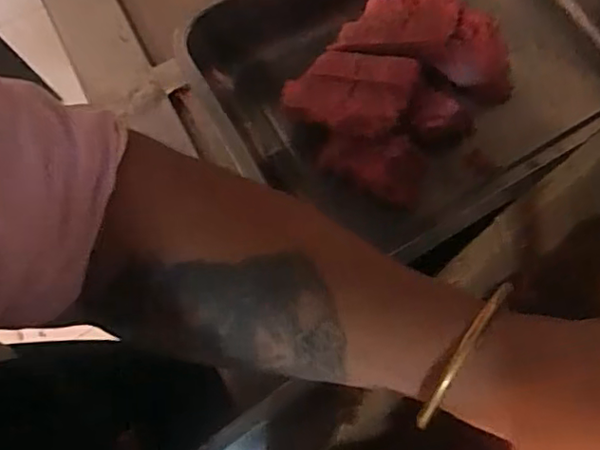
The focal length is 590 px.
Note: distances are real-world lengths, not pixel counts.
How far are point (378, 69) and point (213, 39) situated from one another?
0.564 ft

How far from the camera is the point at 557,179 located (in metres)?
0.459

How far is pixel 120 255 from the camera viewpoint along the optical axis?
0.912 ft

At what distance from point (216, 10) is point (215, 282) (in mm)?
420

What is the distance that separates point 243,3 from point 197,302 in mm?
439

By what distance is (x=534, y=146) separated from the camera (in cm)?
59.1

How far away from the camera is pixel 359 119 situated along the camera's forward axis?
1.857 ft

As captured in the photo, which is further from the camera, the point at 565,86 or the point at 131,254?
the point at 565,86

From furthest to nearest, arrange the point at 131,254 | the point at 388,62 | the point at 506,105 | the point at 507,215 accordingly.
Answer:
the point at 506,105
the point at 388,62
the point at 507,215
the point at 131,254

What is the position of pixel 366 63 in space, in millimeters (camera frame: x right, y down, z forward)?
(66, -159, 569)

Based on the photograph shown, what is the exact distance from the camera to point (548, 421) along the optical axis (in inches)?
6.87

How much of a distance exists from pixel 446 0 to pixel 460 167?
0.546 feet

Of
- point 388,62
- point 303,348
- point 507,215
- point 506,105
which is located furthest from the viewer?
point 506,105

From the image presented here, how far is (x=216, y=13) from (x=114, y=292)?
15.75 inches

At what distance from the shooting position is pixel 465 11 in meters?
0.549

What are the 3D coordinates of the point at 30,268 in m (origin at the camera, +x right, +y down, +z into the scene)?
(-0.102, 0.016, 0.246)

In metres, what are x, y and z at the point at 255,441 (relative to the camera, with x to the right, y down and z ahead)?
(-0.034, 0.180, 0.506)

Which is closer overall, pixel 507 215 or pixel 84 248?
pixel 84 248

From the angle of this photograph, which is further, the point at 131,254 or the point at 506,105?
the point at 506,105

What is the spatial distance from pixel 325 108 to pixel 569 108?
10.41 inches

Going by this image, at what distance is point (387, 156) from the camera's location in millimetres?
564

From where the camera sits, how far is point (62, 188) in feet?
0.847

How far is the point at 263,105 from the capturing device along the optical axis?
24.10 inches
